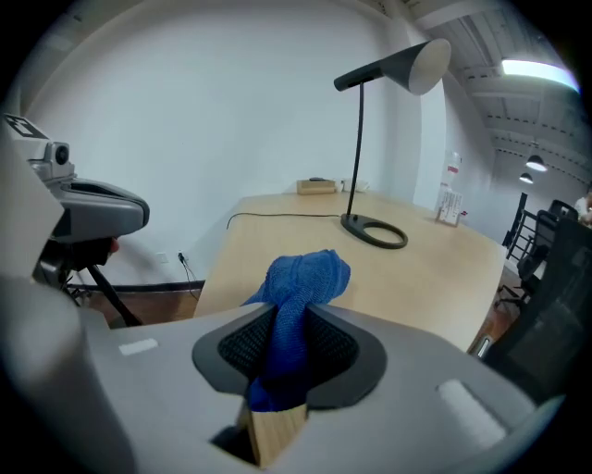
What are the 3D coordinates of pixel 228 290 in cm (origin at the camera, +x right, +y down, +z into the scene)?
(-11.1, 9.9, 21.9)

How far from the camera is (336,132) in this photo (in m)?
0.856

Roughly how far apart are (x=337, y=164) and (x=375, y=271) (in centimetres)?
93.5

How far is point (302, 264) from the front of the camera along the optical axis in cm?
12.3

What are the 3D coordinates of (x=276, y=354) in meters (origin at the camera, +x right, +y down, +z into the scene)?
(-0.012, 0.086, 0.081)

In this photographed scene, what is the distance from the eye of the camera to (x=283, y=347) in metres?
0.082

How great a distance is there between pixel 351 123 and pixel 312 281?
1194mm

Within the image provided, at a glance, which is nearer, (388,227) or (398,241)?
(398,241)

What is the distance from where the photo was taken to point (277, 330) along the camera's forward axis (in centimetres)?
8.9

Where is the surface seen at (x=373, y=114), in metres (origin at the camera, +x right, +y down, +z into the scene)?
(0.638, -0.946, 0.825)

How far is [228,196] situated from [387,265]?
0.949 m

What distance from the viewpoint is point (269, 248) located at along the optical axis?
1.114ft

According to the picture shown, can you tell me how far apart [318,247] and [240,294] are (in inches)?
8.15

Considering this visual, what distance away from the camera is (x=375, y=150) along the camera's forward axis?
967 millimetres

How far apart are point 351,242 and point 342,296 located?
0.597 feet

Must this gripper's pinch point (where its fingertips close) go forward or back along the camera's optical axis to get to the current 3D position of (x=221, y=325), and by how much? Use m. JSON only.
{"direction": "back", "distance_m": 0.049}

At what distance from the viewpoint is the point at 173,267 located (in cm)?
98.2

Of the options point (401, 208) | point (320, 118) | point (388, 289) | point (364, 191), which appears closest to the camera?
point (388, 289)

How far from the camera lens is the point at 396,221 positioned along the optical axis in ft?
1.554

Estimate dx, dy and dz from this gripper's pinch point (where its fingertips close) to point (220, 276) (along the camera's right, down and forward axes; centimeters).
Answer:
(-13.5, 3.2, 14.4)

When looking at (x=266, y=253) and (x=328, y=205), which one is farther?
(x=328, y=205)

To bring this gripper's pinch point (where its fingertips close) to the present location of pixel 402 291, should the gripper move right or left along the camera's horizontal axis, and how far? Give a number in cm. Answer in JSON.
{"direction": "right", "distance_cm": 20.4}

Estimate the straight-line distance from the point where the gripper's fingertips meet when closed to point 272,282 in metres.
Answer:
0.016

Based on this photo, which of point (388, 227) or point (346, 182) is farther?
point (346, 182)

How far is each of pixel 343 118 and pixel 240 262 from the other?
114.0cm

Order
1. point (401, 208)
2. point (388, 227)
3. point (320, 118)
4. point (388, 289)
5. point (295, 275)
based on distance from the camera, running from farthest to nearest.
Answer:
point (320, 118) → point (401, 208) → point (388, 227) → point (388, 289) → point (295, 275)

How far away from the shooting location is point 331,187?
2.945ft
